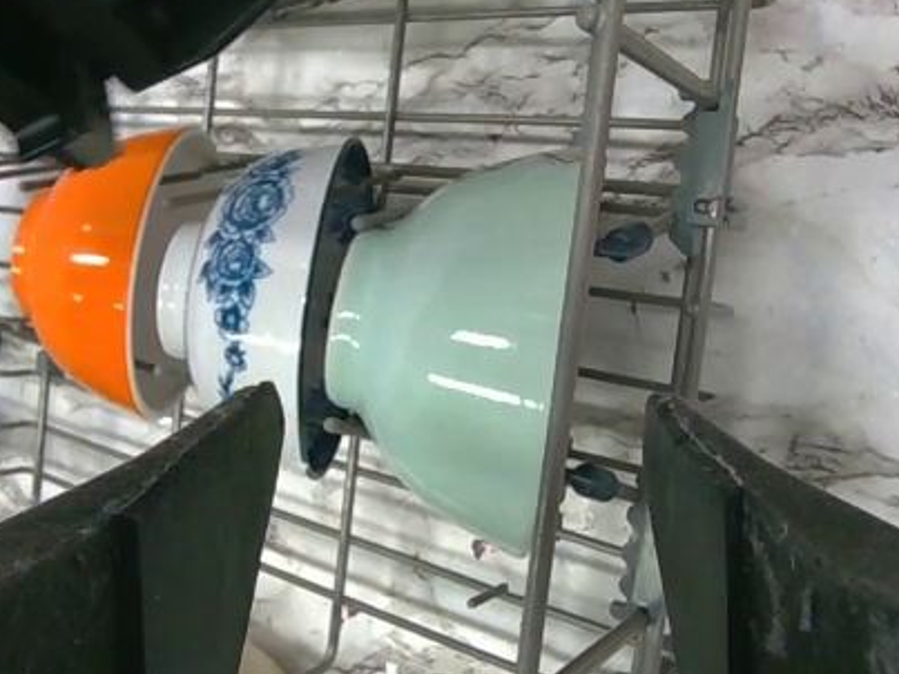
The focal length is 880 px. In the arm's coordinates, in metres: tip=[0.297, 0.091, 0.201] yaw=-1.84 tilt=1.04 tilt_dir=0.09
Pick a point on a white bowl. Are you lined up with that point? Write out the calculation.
White bowl: pixel (253, 271)
Going straight down, the gripper lands at: (545, 404)
Gap right in the picture ≈ -0.109 m
Gap up in the picture ≈ 0.037 m
Picture right, in the arm's axes = (cos(yaw), sin(yaw)) = (cos(-1.84), sin(-1.84)) = (-0.266, -0.964)
Picture up, in the arm's axes = (-sin(yaw), cos(yaw)) = (0.964, -0.266)
Move = gap right × picture right + gap up × picture up = -0.109 × (-0.266, -0.964) + 0.037 × (0.964, -0.266) = (0.065, 0.095) m
New position = tip + move = (0.297, 0.091) + (0.065, 0.095) = (0.362, 0.186) m
Distance to move = √(0.065² + 0.095²) = 0.115 m
Lined up (within 0.02 m)? 0.115 ≥ 0.02, so no
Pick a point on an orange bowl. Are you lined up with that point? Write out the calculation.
Orange bowl: pixel (90, 246)
Going straight down, the gripper lands at: (545, 404)
Gap right in the picture ≈ -0.192 m
Gap up in the picture ≈ 0.052 m
Picture right, in the arm's axes = (cos(yaw), sin(yaw)) = (cos(-1.84), sin(-1.84)) = (-0.266, -0.964)
Picture up, in the arm's axes = (-sin(yaw), cos(yaw)) = (0.964, -0.266)
Move = gap right × picture right + gap up × picture up = -0.192 × (-0.266, -0.964) + 0.052 × (0.964, -0.266) = (0.101, 0.171) m
New position = tip + move = (0.297, 0.091) + (0.101, 0.171) = (0.398, 0.262) m
Distance to move = √(0.101² + 0.171²) = 0.199 m
Lined up (within 0.02 m)? 0.199 ≥ 0.02, so no
